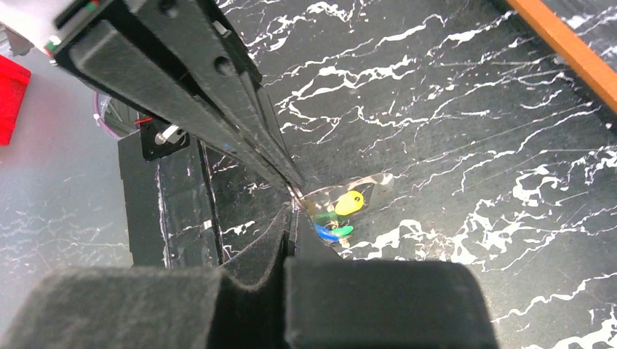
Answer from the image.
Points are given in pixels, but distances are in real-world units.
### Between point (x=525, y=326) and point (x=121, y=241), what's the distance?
45 centimeters

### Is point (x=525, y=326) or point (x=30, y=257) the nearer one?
point (x=525, y=326)

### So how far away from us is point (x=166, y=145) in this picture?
43 centimeters

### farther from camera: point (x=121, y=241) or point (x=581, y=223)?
point (x=121, y=241)

